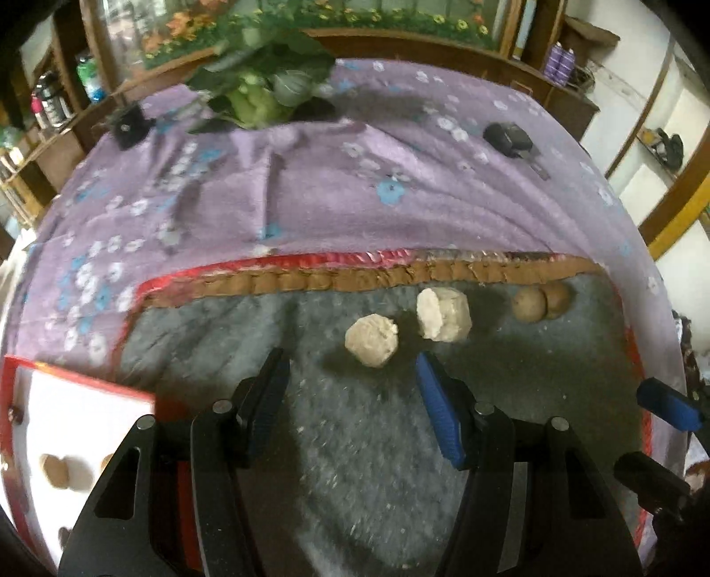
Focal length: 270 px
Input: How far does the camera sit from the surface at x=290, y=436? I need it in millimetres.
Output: 116 mm
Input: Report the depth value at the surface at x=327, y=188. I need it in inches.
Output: 7.7 in
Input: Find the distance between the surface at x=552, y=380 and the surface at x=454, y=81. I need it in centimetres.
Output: 48.8 cm
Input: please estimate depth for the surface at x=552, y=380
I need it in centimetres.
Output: 13.1 cm
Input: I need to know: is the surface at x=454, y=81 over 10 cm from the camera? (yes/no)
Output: yes
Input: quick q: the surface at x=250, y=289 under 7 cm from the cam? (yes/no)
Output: no
